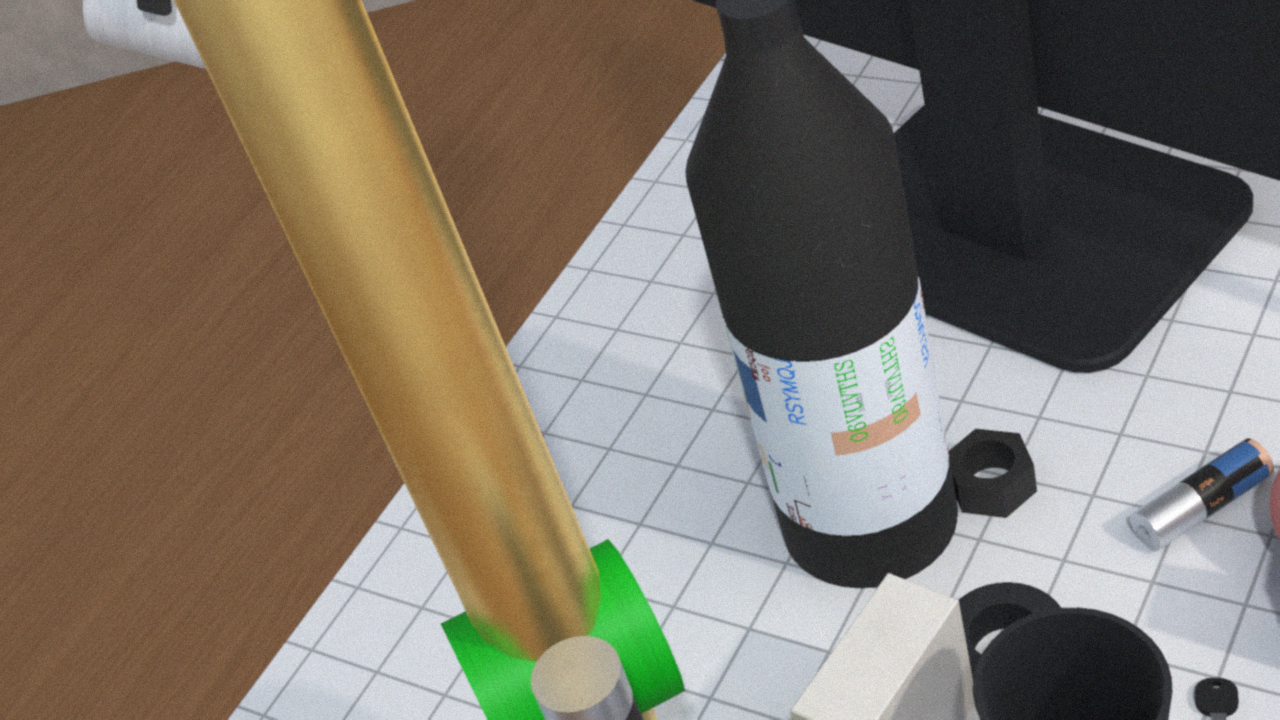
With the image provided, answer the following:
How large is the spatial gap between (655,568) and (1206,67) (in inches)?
14.20

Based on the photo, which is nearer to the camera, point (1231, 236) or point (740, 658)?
point (740, 658)

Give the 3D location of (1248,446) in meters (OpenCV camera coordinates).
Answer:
(0.288, 0.041, 0.864)

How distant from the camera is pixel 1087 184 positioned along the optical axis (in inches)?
40.95

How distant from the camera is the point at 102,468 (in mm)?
2370

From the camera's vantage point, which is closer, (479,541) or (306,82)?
(306,82)

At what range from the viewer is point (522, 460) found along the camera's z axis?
625mm

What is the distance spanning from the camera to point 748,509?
93.7cm

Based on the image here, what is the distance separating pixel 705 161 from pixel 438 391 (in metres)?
0.195

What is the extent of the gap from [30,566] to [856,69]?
1.473m

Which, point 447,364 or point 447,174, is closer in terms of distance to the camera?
point 447,364

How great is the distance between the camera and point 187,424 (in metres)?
2.394

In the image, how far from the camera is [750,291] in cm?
76.2

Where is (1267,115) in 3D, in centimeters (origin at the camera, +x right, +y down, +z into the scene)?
(29.4, -11.5, 85.6)

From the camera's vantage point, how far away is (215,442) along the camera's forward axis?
7.727 ft

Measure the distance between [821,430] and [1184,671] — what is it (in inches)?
7.59

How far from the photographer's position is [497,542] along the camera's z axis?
632 mm
